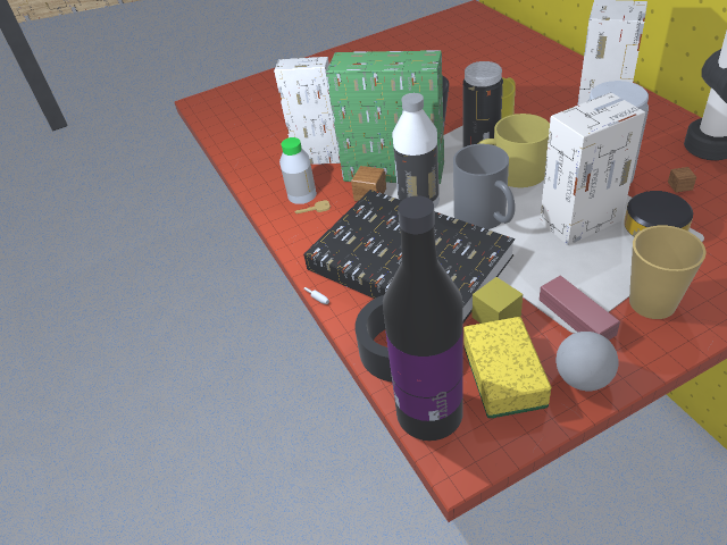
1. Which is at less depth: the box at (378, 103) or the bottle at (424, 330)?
the bottle
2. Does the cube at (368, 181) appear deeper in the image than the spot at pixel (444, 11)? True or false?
false
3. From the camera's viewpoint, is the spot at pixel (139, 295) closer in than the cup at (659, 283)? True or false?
false
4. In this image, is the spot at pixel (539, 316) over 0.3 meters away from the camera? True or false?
true
